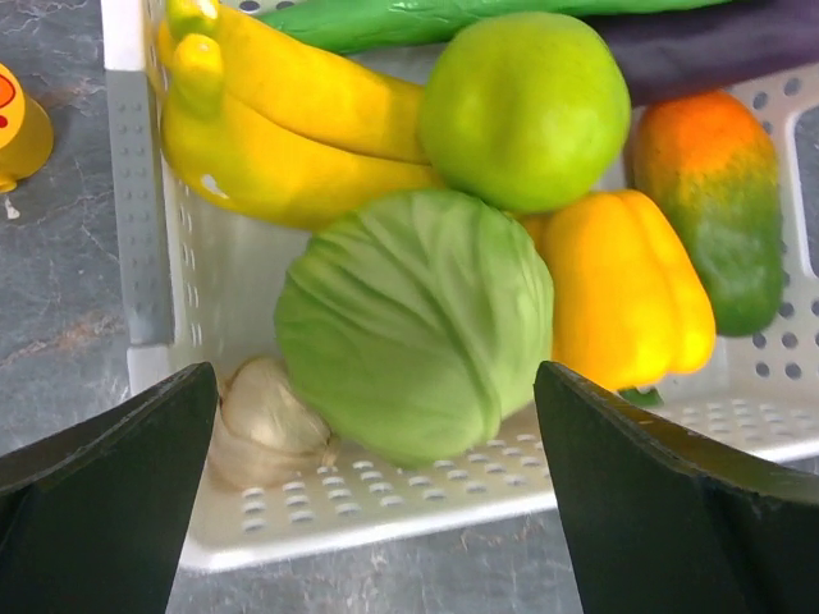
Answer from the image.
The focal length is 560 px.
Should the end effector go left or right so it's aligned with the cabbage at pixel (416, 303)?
I'd say right.
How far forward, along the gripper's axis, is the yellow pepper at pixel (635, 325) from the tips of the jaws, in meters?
0.043 meters forward.
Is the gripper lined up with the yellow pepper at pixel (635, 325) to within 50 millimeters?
no
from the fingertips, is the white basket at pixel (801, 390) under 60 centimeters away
yes
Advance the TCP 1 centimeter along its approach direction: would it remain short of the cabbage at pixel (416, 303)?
yes
